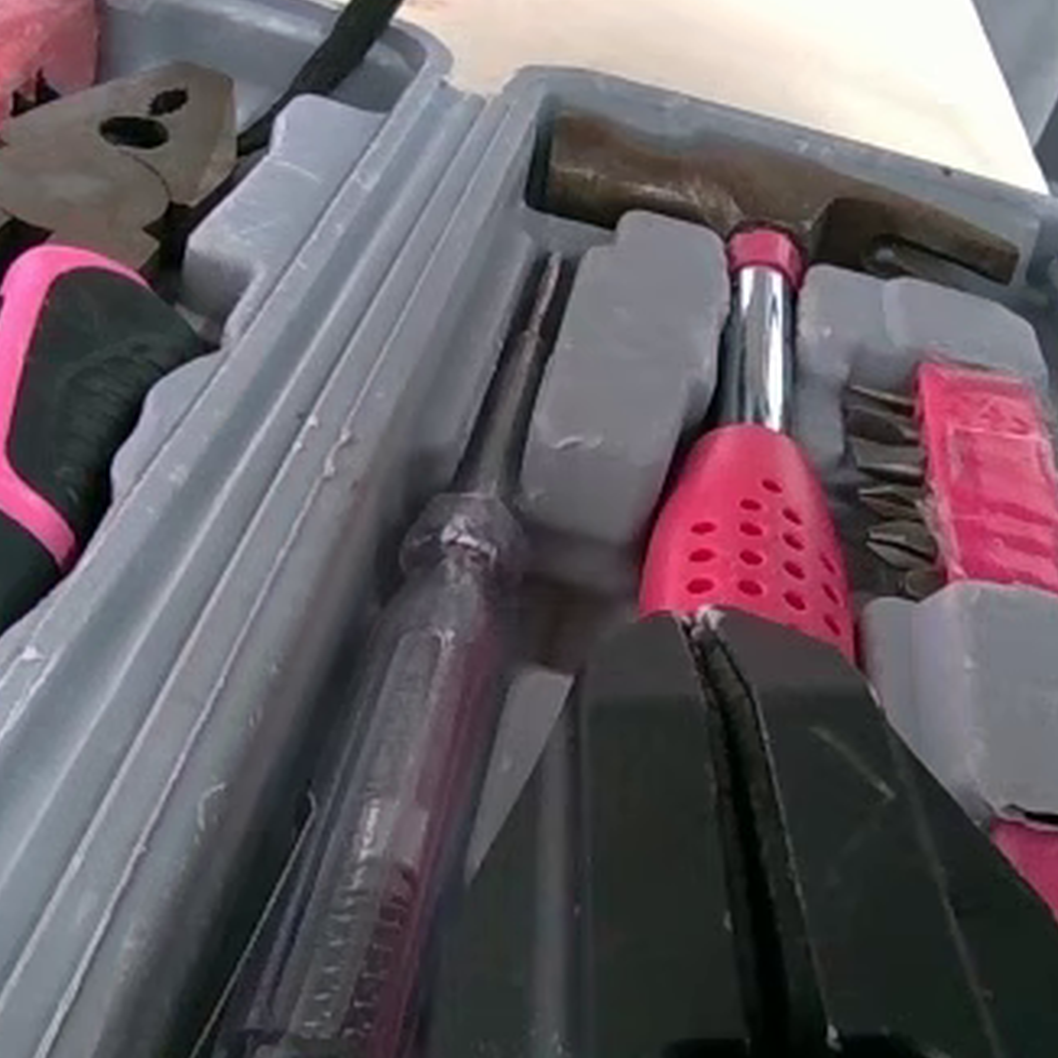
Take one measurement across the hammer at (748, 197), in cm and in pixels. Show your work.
True size ≈ 7.6 cm
Edge pixels: (539, 159), (1014, 247)
Size in pixels = sqrt((1014 - 539)^2 + (247 - 159)^2) = 483 px
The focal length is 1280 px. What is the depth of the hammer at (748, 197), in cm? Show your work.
Depth = focal length * true size / size in pixels = 1280 * 7.6 / 483 = 20.1 cm
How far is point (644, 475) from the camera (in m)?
0.140
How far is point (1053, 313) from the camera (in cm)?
19.8
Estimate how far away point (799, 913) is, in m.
0.061
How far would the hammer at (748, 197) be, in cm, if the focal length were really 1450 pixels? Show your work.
Depth = focal length * true size / size in pixels = 1450 * 7.6 / 483 = 22.8 cm
